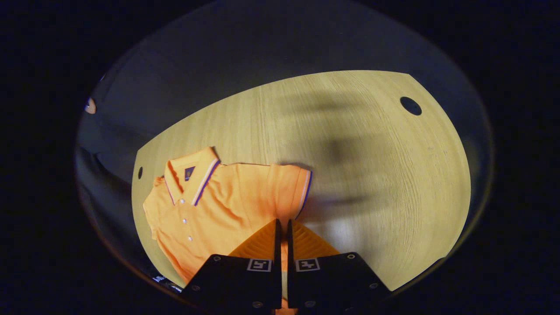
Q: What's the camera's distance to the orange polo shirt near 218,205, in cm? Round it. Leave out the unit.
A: 20
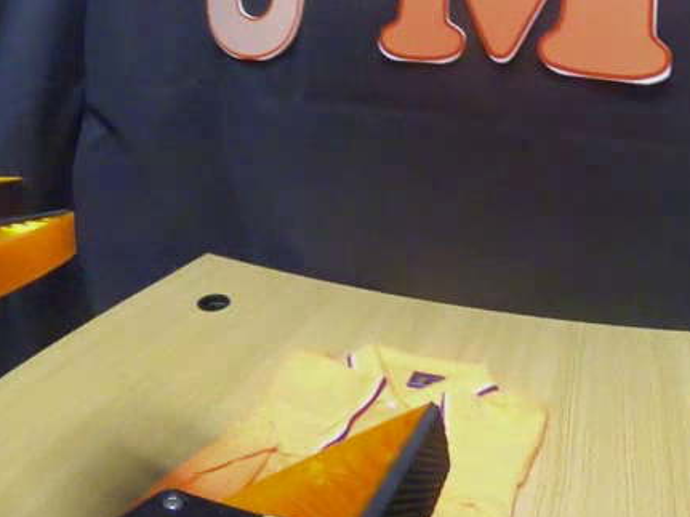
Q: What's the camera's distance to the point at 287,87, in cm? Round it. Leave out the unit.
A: 72
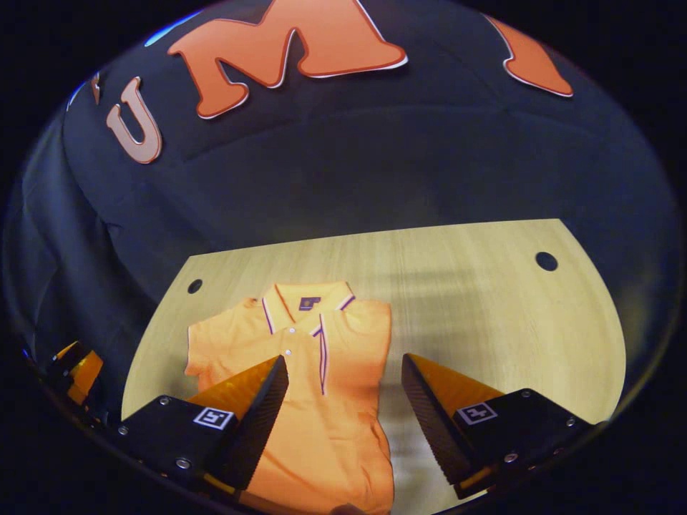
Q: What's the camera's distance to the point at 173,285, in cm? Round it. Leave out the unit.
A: 56
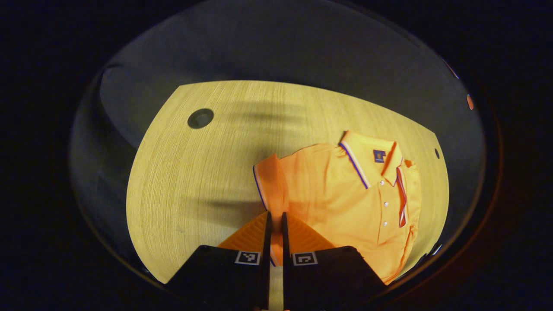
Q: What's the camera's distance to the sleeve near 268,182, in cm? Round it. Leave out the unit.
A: 17
